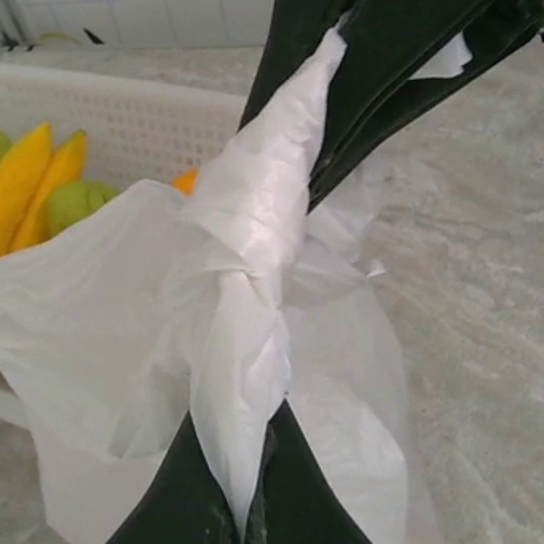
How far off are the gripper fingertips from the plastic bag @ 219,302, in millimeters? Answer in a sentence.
The plastic bag @ 219,302 sits 18 mm from the gripper's fingertips.
